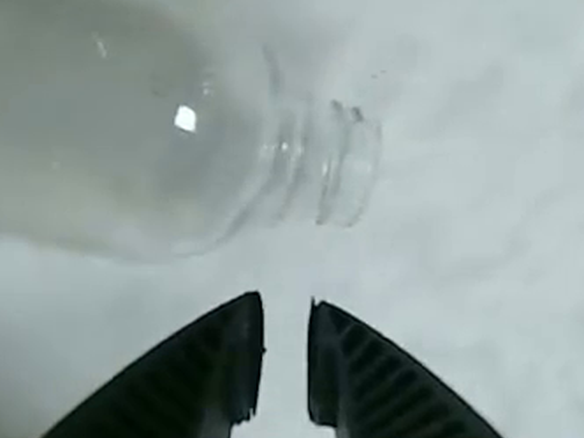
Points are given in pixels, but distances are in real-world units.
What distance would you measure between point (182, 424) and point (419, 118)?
83 millimetres

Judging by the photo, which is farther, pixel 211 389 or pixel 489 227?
pixel 489 227

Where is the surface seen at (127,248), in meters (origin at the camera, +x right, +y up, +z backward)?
(-0.034, -0.006, -0.164)

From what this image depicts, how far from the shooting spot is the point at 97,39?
6.02 inches

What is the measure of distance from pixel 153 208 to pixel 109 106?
22 mm

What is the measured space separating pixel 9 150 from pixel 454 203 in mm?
89

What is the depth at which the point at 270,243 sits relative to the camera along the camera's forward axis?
16.4cm

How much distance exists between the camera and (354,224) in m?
0.17

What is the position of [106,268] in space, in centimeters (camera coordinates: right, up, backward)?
(-3.8, -1.0, -16.6)

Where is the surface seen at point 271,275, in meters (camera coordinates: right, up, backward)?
(-0.004, -0.012, -0.167)

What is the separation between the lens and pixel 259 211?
0.535ft

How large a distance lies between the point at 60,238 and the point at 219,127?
0.04 metres

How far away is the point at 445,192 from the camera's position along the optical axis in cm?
16.5

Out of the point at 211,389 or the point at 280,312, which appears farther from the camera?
the point at 280,312

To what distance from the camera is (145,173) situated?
15.9cm

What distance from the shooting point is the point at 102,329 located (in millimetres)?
170

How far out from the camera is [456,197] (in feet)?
0.54

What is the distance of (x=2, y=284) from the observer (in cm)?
16.6

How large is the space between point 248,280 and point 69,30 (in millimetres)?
60
